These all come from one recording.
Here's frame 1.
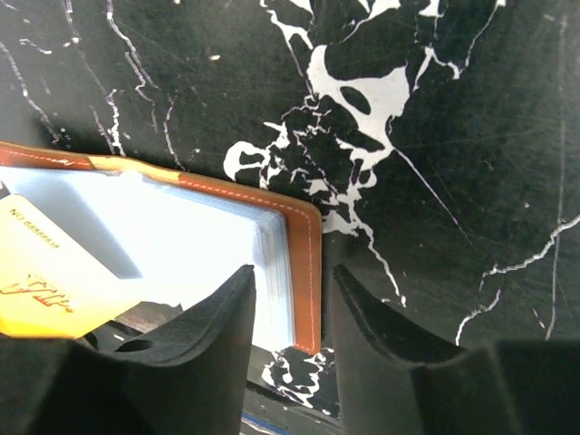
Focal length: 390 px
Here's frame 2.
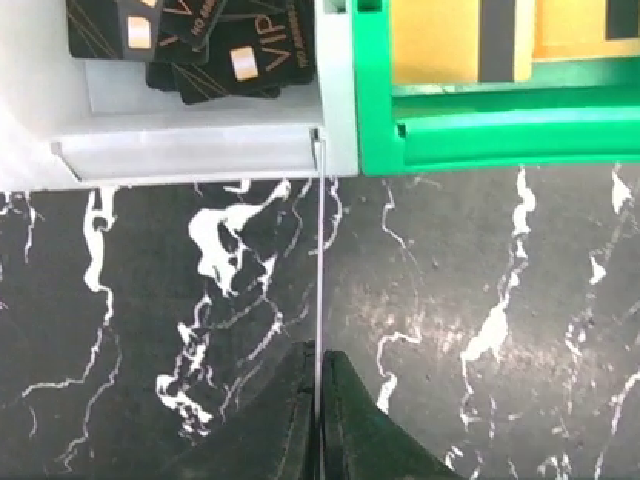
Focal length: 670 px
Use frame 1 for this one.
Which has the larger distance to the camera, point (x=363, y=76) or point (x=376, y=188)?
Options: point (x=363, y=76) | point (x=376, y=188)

point (x=376, y=188)

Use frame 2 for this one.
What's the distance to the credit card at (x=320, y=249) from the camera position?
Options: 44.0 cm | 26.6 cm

26.6 cm

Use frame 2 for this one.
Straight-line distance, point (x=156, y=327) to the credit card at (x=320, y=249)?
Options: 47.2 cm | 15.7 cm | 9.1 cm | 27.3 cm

9.1 cm

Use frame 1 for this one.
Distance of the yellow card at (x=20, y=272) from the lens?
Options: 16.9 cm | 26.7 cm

16.9 cm

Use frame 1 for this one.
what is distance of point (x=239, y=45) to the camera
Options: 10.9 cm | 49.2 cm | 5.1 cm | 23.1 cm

10.9 cm

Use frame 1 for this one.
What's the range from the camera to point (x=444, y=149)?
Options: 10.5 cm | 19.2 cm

10.5 cm

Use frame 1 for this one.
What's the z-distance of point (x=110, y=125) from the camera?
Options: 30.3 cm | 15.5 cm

15.5 cm

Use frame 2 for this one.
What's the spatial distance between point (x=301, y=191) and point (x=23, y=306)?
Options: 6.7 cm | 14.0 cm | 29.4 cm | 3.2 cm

14.0 cm

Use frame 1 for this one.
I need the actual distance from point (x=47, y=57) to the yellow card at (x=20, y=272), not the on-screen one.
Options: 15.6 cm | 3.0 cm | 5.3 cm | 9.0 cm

9.0 cm

